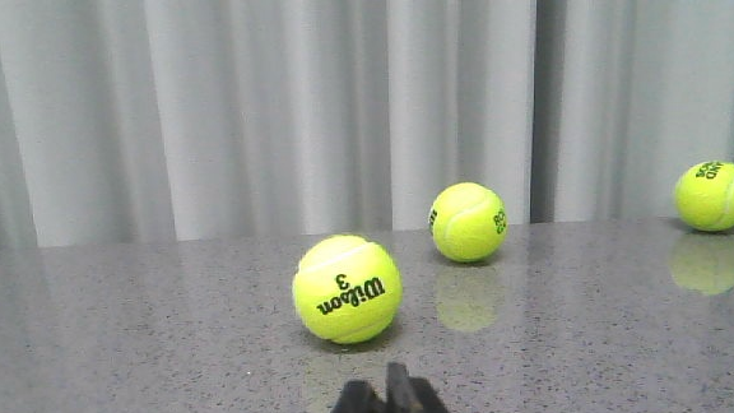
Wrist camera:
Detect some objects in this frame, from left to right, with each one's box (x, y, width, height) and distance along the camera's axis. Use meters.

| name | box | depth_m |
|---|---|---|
| yellow tennis ball | [292, 235, 111, 109] | 0.364 |
| yellow tennis ball | [428, 182, 79, 81] | 0.514 |

